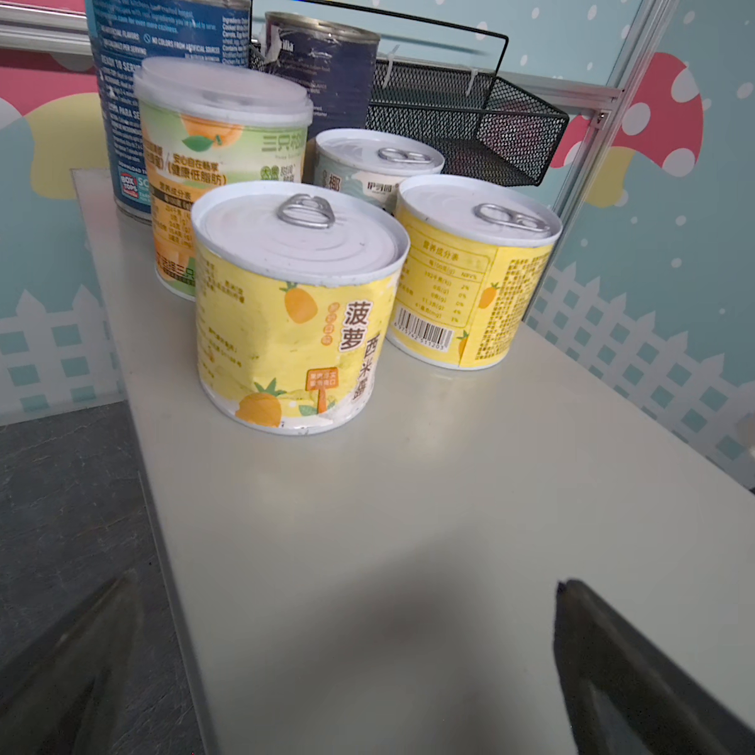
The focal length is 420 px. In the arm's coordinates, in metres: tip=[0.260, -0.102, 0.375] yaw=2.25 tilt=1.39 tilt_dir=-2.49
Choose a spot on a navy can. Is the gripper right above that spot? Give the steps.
Navy can: at (136, 29)
Where the gripper would land: (330, 644)
Offset right in the image ~ -0.111 m
Offset up in the image ~ 0.211 m
Image right, in the arm's axes = (cos(yaw), sin(yaw)) = (cos(2.25), sin(2.25)) = (-0.628, 0.778)
Image up, in the arm's axes = (-sin(yaw), cos(yaw)) = (-0.778, -0.628)
Move = offset right * image right + offset up * image up = -0.111 * (-0.628, 0.778) + 0.211 * (-0.778, -0.628) = (-0.094, -0.219) m
New position = tip + move = (0.260, -0.102) + (-0.094, -0.219) = (0.166, -0.321) m
Length of the move = sqrt((-0.094)**2 + (-0.219)**2) = 0.238 m
Lined up (within 0.02 m)? 0.238 >= 0.02, so no
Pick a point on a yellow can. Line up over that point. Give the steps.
Yellow can: at (484, 234)
Where the gripper would land: (330, 644)
Offset right in the image ~ 0.051 m
Offset up in the image ~ 0.116 m
Image right, in the arm's axes = (cos(yaw), sin(yaw)) = (cos(2.25), sin(2.25)) = (-0.628, 0.778)
Image up, in the arm's axes = (-sin(yaw), cos(yaw)) = (-0.778, -0.628)
Move = offset right * image right + offset up * image up = 0.051 * (-0.628, 0.778) + 0.116 * (-0.778, -0.628) = (-0.122, -0.033) m
New position = tip + move = (0.260, -0.102) + (-0.122, -0.033) = (0.138, -0.135) m
Length of the move = sqrt((-0.122)**2 + (-0.033)**2) = 0.126 m
Lined up already (within 0.02 m)? 0.126 >= 0.02, so no
